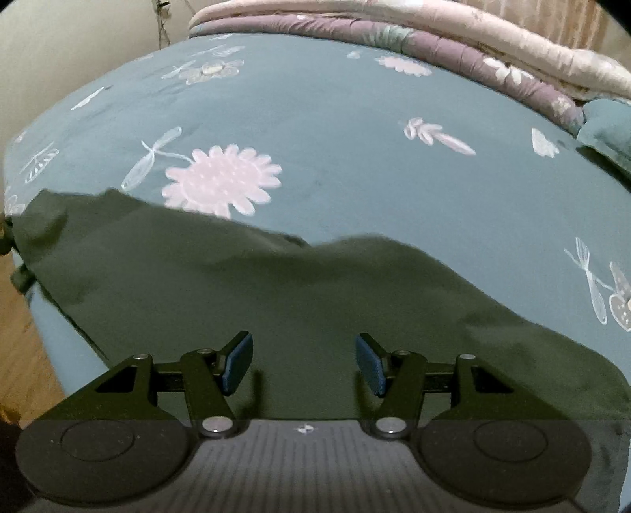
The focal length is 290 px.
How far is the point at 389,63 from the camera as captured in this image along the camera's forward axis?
1.895 ft

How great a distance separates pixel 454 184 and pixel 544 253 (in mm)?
135

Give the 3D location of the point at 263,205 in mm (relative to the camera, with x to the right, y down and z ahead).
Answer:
(-42, -65, 283)

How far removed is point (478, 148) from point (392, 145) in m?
0.14

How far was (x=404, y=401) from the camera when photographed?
0.221 feet

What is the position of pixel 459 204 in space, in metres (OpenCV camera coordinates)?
(0.168, -0.073, 0.284)

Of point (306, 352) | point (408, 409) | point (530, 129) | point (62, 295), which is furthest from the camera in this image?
point (530, 129)

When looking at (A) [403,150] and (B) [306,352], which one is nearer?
(B) [306,352]

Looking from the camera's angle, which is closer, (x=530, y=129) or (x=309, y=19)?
(x=530, y=129)

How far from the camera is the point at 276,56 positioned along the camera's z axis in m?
0.60

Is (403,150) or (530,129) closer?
(403,150)

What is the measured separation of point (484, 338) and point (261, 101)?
0.46m

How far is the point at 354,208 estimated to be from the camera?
279 mm

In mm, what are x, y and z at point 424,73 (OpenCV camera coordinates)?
(289, -483, 555)

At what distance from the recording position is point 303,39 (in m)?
0.74

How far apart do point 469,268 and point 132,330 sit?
0.954 ft

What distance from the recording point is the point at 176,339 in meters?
0.20

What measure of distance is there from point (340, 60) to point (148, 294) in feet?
2.20

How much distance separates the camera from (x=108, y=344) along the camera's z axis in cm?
19.2

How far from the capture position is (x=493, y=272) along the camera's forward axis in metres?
0.23

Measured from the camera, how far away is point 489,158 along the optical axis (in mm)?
341

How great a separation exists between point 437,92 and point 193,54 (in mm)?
748

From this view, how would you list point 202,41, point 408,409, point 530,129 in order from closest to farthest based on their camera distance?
point 408,409 → point 530,129 → point 202,41
